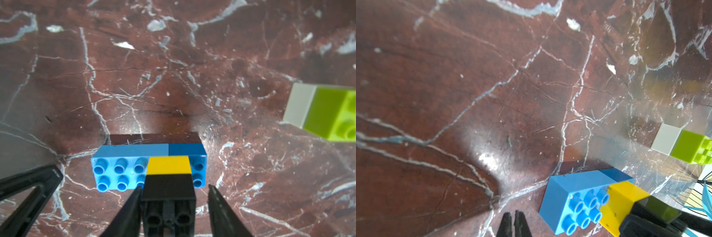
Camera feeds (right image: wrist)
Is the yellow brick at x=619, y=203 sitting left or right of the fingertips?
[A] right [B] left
A
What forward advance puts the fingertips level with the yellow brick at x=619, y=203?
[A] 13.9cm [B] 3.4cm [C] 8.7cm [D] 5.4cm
B
